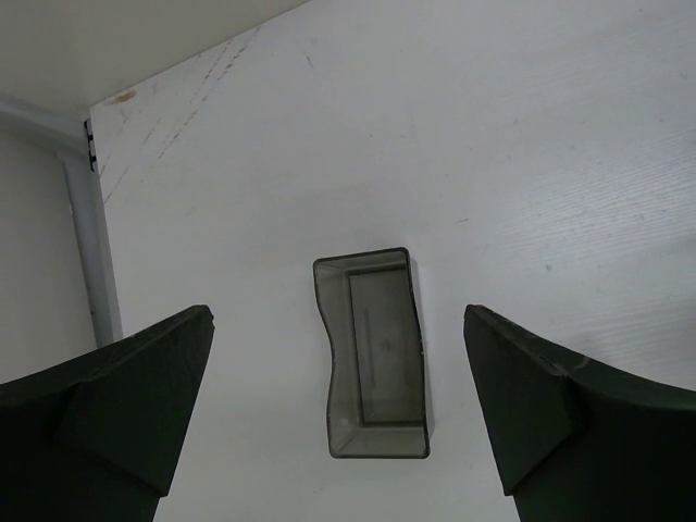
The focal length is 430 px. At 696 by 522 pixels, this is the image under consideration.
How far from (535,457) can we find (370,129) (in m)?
0.364

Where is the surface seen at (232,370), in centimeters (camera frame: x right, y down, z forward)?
(-12.3, 10.7, 44.0)

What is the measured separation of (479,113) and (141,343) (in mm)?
359

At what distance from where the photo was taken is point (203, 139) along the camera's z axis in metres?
0.470

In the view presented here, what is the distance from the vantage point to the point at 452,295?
1.239ft

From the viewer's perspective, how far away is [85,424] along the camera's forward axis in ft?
0.266

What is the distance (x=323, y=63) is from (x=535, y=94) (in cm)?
20.7

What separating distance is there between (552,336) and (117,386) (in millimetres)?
340

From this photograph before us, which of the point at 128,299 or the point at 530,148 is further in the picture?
the point at 128,299

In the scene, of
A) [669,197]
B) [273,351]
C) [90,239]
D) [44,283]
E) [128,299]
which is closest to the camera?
[669,197]

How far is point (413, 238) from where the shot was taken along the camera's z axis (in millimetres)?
392

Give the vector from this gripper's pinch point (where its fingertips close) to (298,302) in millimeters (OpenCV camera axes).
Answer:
(-46, 19, 273)

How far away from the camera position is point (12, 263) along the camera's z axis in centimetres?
49.3

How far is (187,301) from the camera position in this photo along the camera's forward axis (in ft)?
1.516

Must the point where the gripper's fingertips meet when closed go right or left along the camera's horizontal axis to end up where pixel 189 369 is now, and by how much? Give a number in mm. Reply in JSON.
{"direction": "left", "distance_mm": 45}

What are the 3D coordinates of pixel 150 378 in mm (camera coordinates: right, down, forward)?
(-51, 28, 107)

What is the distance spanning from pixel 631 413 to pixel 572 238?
32.7 centimetres

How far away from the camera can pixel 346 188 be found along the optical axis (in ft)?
1.363

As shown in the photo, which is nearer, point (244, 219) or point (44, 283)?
point (244, 219)

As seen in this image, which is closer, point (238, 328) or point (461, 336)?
point (461, 336)

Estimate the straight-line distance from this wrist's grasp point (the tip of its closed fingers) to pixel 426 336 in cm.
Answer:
24.9

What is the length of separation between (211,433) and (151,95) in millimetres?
390

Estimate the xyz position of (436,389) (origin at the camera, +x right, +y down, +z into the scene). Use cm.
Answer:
(7.6, 10.9, 37.6)

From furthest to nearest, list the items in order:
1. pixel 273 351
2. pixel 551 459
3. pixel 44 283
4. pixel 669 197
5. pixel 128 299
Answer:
pixel 44 283 > pixel 128 299 > pixel 273 351 > pixel 669 197 > pixel 551 459

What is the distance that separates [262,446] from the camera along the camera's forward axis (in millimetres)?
423

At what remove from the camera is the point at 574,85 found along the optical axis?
1.176 feet

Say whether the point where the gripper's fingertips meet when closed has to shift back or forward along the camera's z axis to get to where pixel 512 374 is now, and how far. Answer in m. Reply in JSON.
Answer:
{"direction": "back", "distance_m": 0.045}
